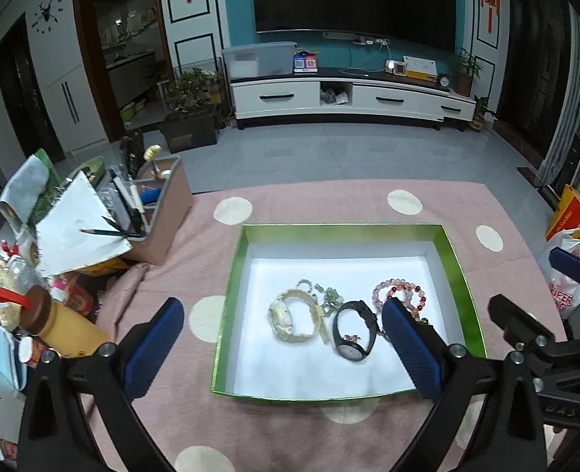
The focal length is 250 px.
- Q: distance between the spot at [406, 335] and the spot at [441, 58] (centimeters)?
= 243.1
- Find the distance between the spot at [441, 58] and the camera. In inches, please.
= 55.1
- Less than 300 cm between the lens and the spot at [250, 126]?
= yes
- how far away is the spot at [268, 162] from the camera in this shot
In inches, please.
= 53.7
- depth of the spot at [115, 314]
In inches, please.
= 10.9
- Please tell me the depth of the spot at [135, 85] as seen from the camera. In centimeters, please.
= 224.6
